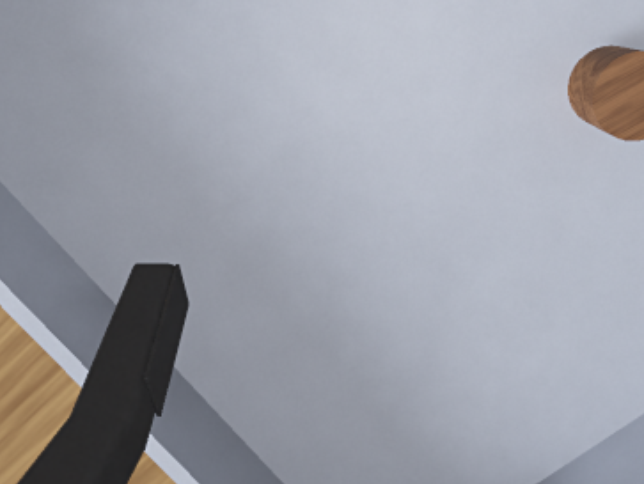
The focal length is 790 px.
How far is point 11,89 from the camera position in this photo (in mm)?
224

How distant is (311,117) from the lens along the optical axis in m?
0.224

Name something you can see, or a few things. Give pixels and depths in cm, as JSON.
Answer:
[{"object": "tray", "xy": [428, 149], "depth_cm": 22.5}, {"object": "cylinder", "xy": [625, 91], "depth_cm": 19.6}]

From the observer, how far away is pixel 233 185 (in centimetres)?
23.0

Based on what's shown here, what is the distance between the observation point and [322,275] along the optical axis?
23.8cm

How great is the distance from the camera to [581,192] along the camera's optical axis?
22.8 centimetres

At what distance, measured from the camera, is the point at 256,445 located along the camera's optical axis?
25.6 centimetres

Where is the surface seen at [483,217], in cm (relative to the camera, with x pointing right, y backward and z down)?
(4.8, -23.1, -0.7)

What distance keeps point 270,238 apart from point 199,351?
0.142 feet

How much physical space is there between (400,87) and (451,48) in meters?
0.018

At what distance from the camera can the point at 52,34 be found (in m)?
0.219

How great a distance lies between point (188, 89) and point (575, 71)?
10.8cm

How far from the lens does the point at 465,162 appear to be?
0.226 metres

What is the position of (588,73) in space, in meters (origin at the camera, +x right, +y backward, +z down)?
(0.070, -0.204, -0.045)
